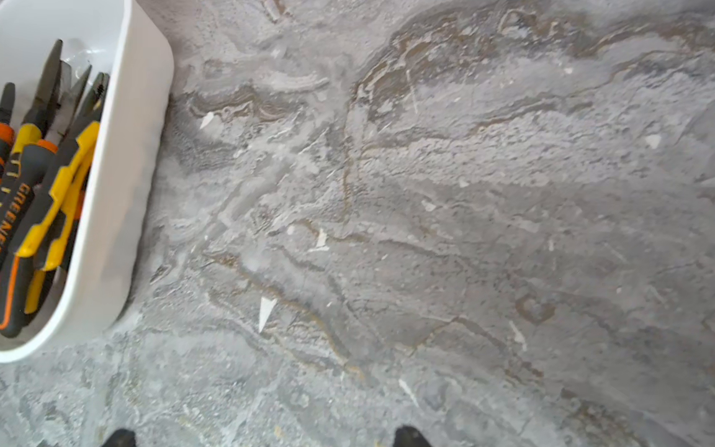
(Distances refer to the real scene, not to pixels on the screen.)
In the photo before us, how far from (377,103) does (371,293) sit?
104mm

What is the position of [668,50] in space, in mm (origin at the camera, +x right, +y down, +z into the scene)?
(138, -74, 225)

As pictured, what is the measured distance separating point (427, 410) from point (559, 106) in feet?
0.500

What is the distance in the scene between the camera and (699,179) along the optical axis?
0.210 meters

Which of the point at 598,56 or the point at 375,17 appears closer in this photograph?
the point at 598,56

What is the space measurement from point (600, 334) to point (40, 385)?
0.342 m

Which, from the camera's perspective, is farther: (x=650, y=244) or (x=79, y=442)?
(x=79, y=442)

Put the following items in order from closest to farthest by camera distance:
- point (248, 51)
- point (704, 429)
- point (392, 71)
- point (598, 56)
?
1. point (704, 429)
2. point (598, 56)
3. point (392, 71)
4. point (248, 51)

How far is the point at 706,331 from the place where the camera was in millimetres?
198

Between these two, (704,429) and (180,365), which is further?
(180,365)

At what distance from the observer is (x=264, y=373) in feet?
0.757

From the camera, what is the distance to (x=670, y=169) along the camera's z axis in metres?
0.213

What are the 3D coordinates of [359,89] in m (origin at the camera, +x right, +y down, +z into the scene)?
(-0.001, -0.076, 0.258)

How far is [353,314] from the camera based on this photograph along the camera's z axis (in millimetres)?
228

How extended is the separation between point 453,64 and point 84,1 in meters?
0.263

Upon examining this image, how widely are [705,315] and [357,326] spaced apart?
140 millimetres

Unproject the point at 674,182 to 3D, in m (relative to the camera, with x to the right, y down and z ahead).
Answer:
(0.132, -0.017, 0.212)

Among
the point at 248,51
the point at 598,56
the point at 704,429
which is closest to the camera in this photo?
the point at 704,429

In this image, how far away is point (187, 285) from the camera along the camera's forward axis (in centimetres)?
25.4

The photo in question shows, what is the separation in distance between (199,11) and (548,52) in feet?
0.791

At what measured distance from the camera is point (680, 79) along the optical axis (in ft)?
0.725

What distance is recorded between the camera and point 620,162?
218 millimetres

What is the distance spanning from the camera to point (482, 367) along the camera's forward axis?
210 mm
